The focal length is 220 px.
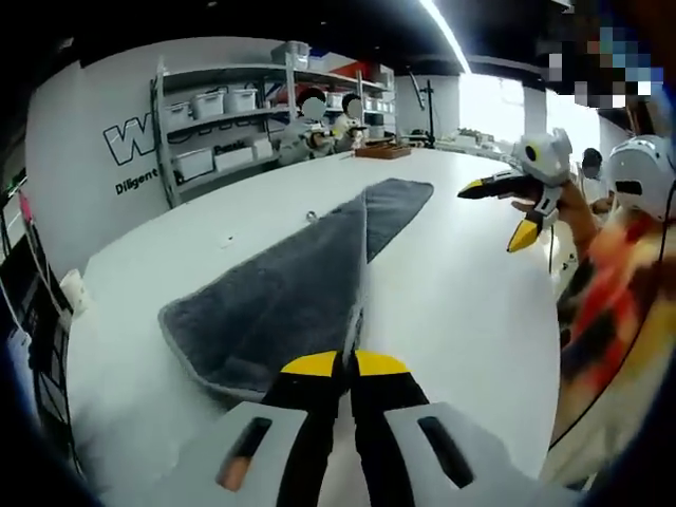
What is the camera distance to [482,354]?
182mm

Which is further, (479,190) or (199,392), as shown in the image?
(479,190)

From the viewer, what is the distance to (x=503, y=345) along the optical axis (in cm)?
18.3

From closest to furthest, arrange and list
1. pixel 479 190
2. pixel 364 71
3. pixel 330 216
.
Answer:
pixel 479 190
pixel 330 216
pixel 364 71

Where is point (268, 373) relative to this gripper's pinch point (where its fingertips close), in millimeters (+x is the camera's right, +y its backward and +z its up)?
(-65, -54, -61)

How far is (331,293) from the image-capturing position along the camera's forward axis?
0.27 meters

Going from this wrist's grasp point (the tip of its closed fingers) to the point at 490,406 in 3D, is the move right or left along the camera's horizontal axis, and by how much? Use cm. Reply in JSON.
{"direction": "right", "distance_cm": 13.5}

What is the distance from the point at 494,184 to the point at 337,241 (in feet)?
0.91

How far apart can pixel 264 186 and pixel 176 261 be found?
0.53 m

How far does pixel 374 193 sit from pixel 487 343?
1.543ft

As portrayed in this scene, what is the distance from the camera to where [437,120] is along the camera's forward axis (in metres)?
4.78

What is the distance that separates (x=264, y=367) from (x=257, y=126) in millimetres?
3152

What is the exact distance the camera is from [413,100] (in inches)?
193.45

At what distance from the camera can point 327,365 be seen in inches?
3.56

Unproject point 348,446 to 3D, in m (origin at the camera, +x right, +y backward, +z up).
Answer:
(0.004, -0.126, -0.150)

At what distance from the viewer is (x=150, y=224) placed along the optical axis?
63.0 centimetres

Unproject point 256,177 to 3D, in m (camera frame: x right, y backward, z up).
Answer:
(-0.426, -1.006, 0.370)

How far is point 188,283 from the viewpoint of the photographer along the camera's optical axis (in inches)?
12.30

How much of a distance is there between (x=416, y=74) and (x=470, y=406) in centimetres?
683.9

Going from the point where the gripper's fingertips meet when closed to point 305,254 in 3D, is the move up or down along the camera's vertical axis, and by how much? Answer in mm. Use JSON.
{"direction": "up", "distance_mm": 49}

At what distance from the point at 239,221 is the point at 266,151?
90.59 inches

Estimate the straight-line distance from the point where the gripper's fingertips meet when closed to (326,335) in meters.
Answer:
0.10

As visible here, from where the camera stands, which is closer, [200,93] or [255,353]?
[255,353]

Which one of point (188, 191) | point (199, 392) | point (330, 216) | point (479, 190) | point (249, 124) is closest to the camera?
point (199, 392)

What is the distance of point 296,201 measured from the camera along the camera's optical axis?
61.5cm

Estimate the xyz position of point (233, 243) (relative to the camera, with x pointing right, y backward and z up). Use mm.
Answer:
(-223, -422, 20)
